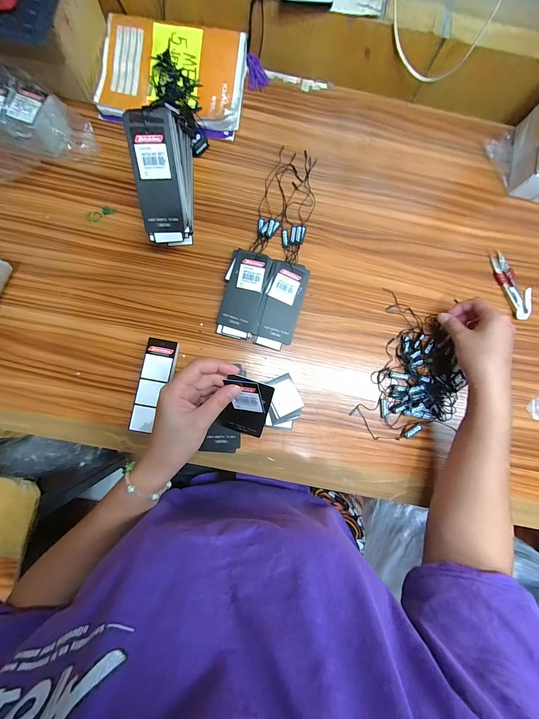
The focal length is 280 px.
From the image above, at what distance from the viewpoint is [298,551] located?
0.232 meters

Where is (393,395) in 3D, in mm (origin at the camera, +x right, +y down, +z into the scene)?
(175, 51, 396)

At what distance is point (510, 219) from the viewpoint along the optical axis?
17.13 inches

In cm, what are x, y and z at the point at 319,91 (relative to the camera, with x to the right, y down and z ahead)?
(7.9, -42.9, 45.1)

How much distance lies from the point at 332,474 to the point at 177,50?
0.653 metres

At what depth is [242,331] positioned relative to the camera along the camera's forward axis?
0.397 m

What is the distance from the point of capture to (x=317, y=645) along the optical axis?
0.175 metres

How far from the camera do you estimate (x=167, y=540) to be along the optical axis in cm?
23.2

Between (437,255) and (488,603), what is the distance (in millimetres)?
420

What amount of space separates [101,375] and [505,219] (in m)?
0.642

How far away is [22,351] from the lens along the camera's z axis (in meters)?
0.378

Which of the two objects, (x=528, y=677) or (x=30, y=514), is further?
(x=30, y=514)

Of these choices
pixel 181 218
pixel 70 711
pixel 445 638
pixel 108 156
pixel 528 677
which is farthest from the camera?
pixel 108 156

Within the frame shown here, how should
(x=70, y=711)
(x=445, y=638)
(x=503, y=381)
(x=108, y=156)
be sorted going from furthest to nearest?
(x=108, y=156)
(x=503, y=381)
(x=445, y=638)
(x=70, y=711)

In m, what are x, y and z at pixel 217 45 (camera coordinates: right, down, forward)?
(-0.077, -0.468, 0.420)

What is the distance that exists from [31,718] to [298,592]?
0.155 metres

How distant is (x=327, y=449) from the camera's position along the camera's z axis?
38.9 cm

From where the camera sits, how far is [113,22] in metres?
0.407

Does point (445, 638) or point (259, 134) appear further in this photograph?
point (259, 134)

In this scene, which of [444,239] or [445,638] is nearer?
[445,638]

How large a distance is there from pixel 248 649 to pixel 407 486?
0.955 ft

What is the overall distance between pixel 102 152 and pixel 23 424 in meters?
0.396

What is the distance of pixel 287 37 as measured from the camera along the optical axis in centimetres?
41.9
